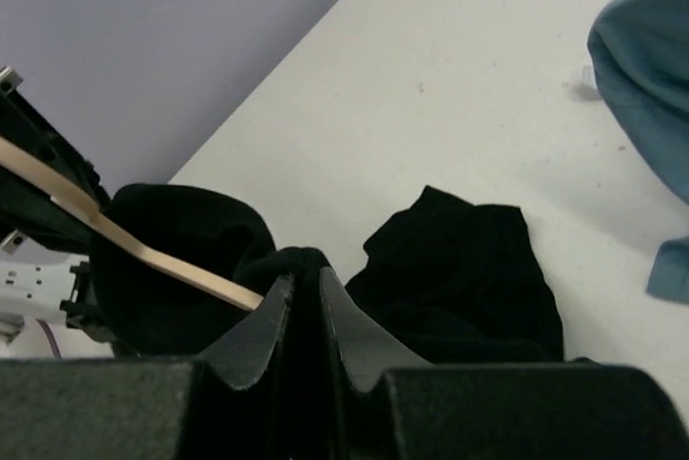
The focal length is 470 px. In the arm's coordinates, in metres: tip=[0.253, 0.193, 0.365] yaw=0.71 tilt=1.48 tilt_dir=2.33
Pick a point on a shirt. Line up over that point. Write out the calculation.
Shirt: pixel (461, 285)
Spot straight below the gripper: (518, 426)
Gap right in the image ~ -0.018 m
Gap up in the image ~ 0.123 m
Image right, in the arm's axes = (cos(yaw), sin(yaw)) = (cos(0.71), sin(0.71)) = (0.758, 0.652)
Image up, in the arm's axes = (-sin(yaw), cos(yaw)) = (-0.652, 0.758)
Move = gap right * image right + gap up * image up = -0.018 * (0.758, 0.652) + 0.123 * (-0.652, 0.758) = (-0.094, 0.081) m
Target = tip + move = (0.253, 0.193) + (-0.094, 0.081) = (0.159, 0.274) m
Distance to move = sqrt((-0.094)**2 + 0.081**2) = 0.124 m
Lined up before the move (within 0.02 m)? 0.124 >= 0.02, so no
